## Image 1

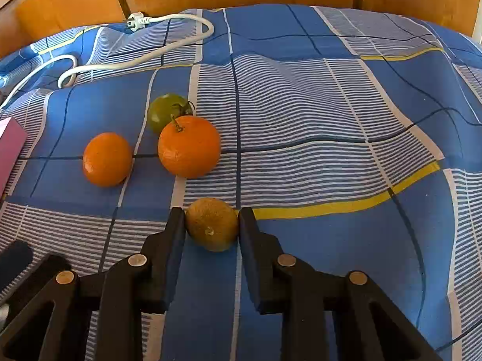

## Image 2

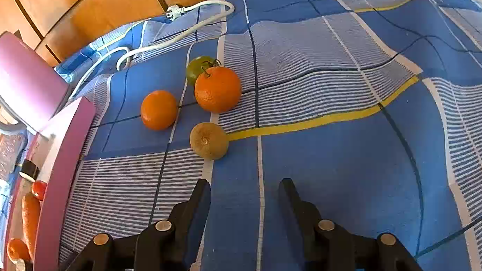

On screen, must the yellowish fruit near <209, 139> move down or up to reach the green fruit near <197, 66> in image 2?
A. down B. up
B.
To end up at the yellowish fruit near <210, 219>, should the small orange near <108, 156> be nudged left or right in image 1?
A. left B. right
B.
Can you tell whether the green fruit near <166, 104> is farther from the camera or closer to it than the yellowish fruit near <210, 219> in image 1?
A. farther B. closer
A.
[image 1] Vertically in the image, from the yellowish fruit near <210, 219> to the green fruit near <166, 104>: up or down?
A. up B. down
A.
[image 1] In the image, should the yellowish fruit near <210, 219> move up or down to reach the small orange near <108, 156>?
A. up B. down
A.
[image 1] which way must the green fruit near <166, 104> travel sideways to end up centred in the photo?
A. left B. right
B.
